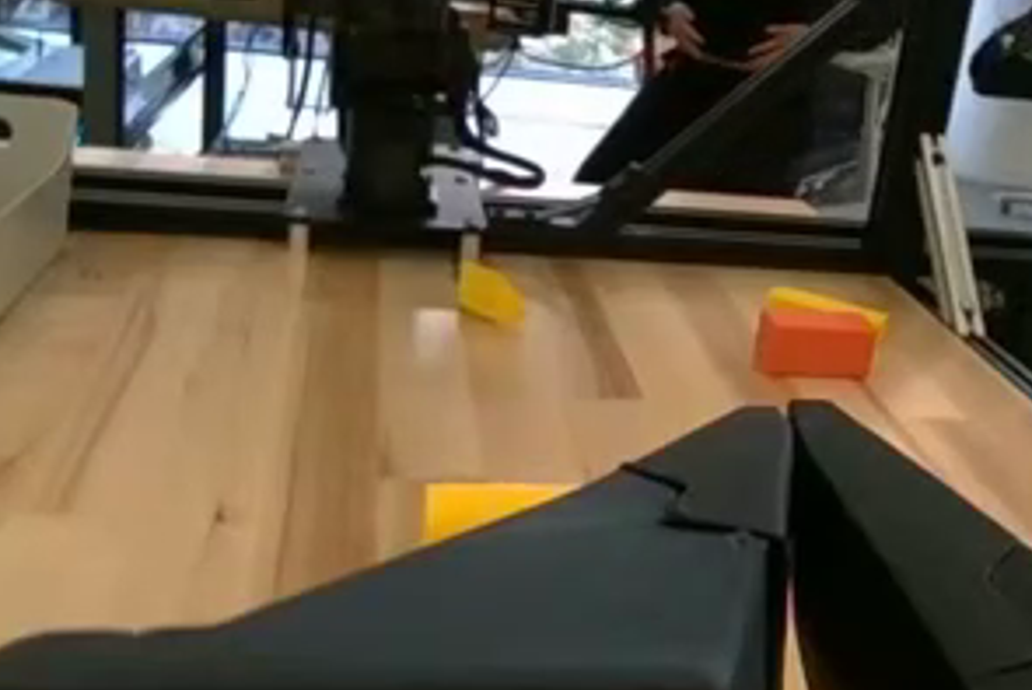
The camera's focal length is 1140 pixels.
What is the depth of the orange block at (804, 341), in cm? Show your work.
True size ≈ 6.7 cm
Edges: (757, 337), (871, 349)
Apparent size = √((871 − 757)² + (349 − 337)²) = 115 px
Distance = focal length × true size ÷ apparent size = 1140 × 6.7 ÷ 115 = 66.4 cm
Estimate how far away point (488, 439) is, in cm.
51.7
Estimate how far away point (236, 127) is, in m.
3.059
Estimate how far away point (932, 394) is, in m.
0.648
